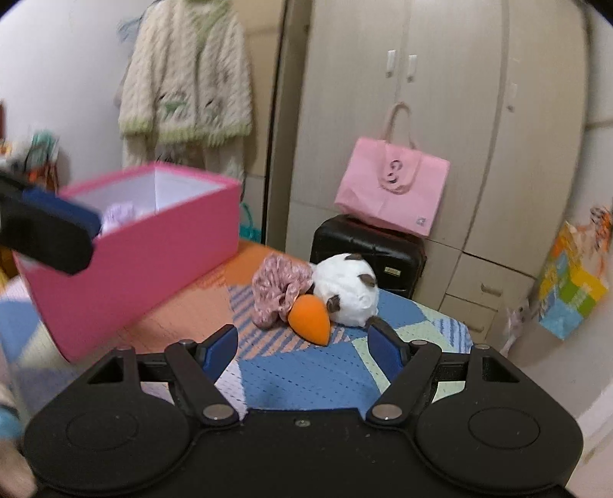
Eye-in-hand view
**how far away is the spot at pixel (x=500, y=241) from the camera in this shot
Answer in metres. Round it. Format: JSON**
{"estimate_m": 0.85}

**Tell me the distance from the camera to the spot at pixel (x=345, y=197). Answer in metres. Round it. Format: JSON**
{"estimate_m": 0.89}

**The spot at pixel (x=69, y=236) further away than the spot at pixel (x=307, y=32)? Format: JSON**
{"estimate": false}

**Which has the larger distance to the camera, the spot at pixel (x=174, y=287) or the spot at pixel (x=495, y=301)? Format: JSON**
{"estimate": "spot at pixel (x=495, y=301)"}

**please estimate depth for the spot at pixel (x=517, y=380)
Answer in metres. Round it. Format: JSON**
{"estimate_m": 0.06}

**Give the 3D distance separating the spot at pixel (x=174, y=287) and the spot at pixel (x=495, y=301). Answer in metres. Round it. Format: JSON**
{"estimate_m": 1.12}

